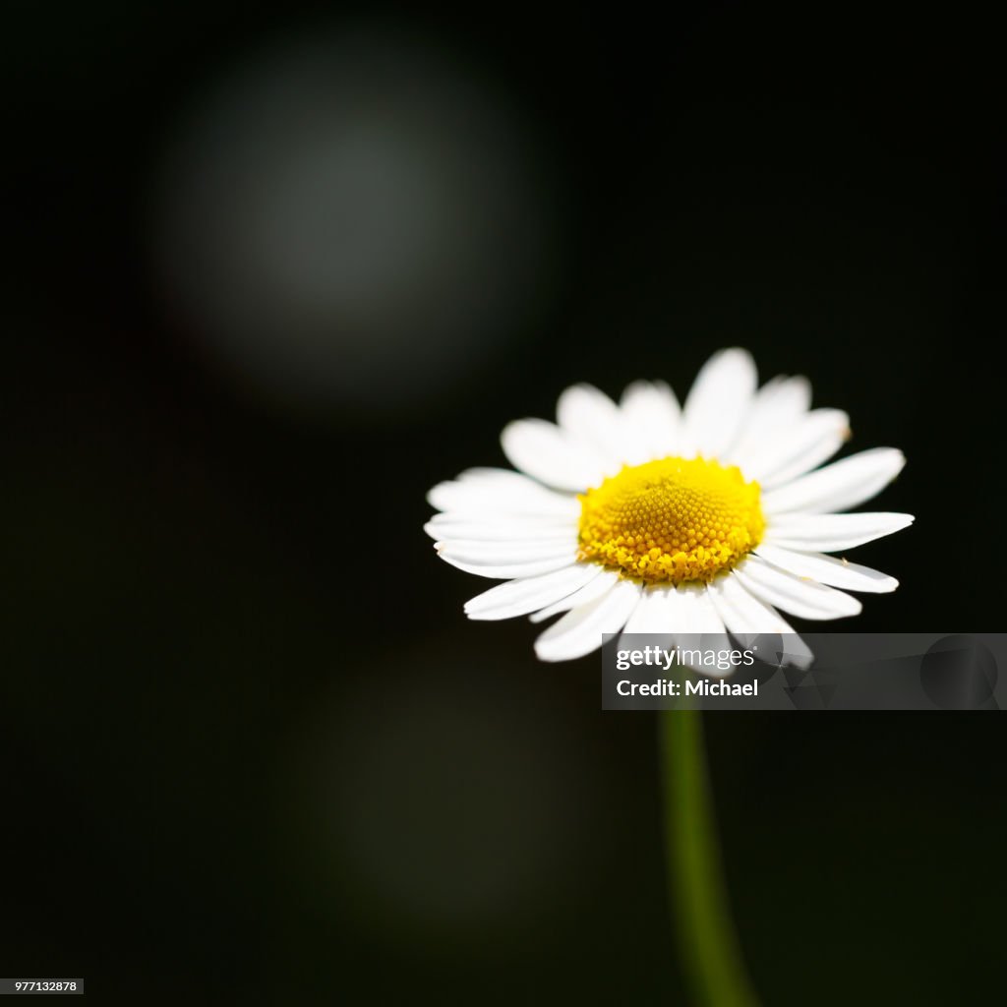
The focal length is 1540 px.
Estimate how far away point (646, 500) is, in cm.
8.0
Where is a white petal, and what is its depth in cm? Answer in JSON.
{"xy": [833, 530], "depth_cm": 7.7}
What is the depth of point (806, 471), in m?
0.083
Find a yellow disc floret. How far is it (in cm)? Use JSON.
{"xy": [672, 520], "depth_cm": 7.8}
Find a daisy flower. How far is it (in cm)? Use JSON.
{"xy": [672, 514], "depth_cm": 7.9}
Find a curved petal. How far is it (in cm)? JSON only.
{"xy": [500, 495], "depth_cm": 8.6}
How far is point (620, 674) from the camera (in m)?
0.074
